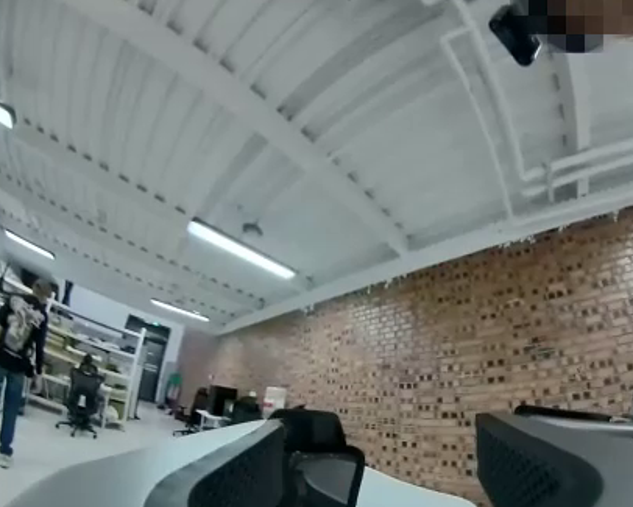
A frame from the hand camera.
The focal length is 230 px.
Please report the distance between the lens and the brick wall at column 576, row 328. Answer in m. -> Approximately 0.87m
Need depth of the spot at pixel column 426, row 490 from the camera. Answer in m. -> Approximately 1.01m
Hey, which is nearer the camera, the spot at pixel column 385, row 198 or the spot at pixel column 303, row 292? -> The spot at pixel column 385, row 198
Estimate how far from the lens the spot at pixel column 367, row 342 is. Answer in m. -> Approximately 2.22m
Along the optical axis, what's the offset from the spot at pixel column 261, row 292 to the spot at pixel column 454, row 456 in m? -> Approximately -3.39m
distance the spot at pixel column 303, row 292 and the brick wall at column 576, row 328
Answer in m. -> Approximately 3.36m
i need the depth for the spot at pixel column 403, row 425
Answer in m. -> Approximately 1.48m
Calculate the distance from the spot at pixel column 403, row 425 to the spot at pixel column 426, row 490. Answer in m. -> Approximately 0.56m
